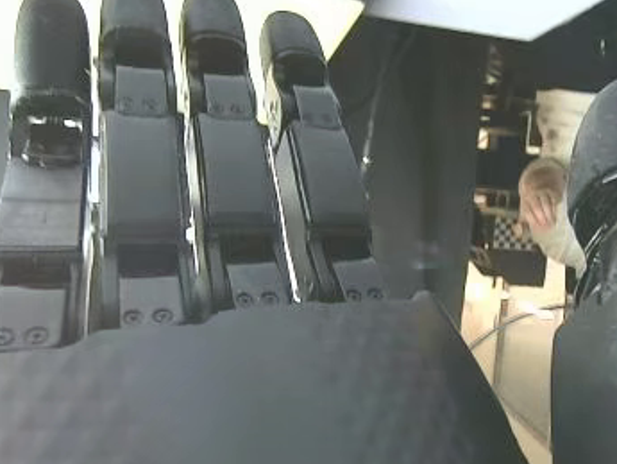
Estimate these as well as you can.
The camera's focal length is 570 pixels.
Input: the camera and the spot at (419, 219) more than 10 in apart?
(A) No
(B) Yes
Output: B
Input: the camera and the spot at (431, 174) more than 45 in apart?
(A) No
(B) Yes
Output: A
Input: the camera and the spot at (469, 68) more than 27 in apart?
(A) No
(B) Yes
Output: B
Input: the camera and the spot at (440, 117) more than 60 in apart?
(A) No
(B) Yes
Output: A
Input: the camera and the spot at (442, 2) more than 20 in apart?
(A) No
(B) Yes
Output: A
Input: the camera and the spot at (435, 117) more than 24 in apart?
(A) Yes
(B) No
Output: A
